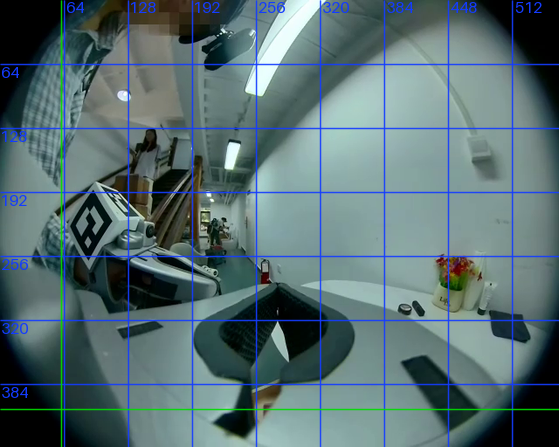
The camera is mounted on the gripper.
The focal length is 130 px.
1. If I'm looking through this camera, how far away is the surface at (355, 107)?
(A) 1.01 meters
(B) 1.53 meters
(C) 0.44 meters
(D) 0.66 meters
D
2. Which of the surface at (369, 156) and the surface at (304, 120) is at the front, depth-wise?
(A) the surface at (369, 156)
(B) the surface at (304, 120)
A
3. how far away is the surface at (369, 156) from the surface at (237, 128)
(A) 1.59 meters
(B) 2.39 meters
B
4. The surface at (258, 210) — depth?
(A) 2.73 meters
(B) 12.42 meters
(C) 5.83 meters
A
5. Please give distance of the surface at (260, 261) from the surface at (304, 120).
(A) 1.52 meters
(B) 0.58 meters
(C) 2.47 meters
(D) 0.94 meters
C
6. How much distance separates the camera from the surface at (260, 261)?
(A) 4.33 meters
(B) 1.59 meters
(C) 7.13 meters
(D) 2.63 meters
D
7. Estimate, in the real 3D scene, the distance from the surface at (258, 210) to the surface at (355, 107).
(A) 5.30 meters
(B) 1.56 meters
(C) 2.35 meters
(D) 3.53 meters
C
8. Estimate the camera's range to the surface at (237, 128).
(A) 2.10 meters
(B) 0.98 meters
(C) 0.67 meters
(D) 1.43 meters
A
